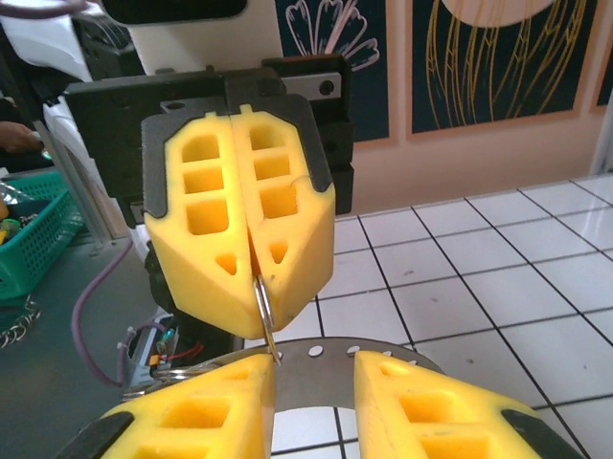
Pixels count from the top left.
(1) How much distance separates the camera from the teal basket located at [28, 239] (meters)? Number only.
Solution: 0.606
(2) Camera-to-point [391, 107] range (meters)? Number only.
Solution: 0.678
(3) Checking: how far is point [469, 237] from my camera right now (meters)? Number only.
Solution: 0.593
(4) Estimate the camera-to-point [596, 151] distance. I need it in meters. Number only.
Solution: 0.748
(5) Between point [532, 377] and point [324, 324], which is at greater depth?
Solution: point [324, 324]
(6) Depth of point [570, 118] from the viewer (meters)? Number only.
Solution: 0.712
